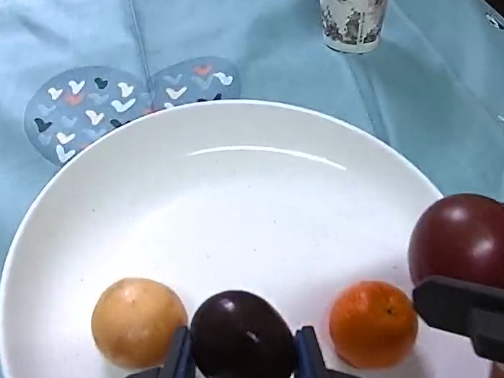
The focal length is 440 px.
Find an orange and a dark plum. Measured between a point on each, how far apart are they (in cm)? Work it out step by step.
Orange: pixel (373, 324), depth: about 19.5 cm
Dark plum: pixel (243, 341), depth: about 10.6 cm
Gap in the image plane: about 6.3 cm
Depth gap = 19.5 - 10.6 = 8.9 cm
Distance = sqrt(gap in the image plane^2 + depth gap^2) = sqrt(6.3^2 + 8.9^2) = 10.9 cm
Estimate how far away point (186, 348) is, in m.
0.109
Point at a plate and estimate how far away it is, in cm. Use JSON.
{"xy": [243, 186], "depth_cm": 27.0}
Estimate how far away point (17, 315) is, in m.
0.192
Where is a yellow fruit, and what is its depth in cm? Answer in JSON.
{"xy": [138, 323], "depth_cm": 19.0}
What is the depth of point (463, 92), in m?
0.347
